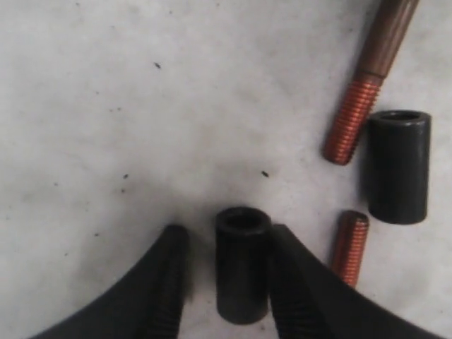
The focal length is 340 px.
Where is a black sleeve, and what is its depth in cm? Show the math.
Location: (241, 271)
Edges: (243, 206), (244, 324)
Span in pixels = √((244 − 243)² + (324 − 206)²) = 118 px
True span ≈ 3.8 cm
Depth = focal length × true span / span in pixels = 340 × 3.8 / 118 = 10.9 cm
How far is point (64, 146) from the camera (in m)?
0.102
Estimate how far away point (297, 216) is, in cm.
12.0
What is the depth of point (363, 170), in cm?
11.8
